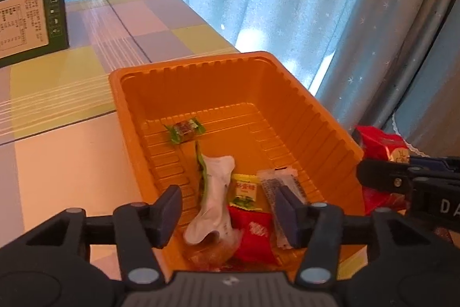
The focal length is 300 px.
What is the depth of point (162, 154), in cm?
32.0
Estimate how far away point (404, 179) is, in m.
0.148
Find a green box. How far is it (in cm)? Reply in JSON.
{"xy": [6, 23], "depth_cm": 33.7}
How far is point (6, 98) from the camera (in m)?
0.329
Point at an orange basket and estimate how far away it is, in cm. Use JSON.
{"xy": [258, 115], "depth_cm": 39.5}
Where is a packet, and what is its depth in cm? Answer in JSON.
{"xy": [182, 131], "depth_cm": 33.1}
